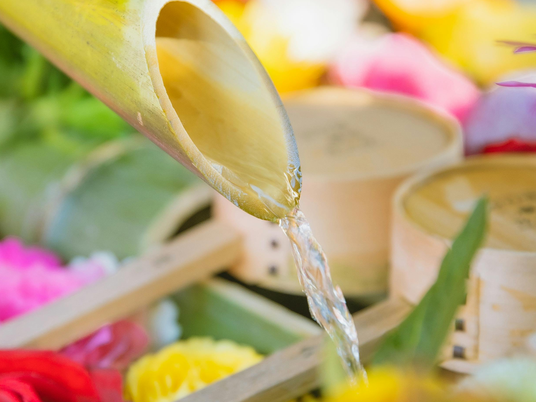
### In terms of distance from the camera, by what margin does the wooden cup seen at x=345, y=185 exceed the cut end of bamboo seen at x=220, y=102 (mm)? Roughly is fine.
86 mm

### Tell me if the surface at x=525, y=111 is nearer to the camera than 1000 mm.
Yes

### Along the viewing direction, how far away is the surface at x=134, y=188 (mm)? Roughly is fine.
696 mm

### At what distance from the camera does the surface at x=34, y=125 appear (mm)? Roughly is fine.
740 mm

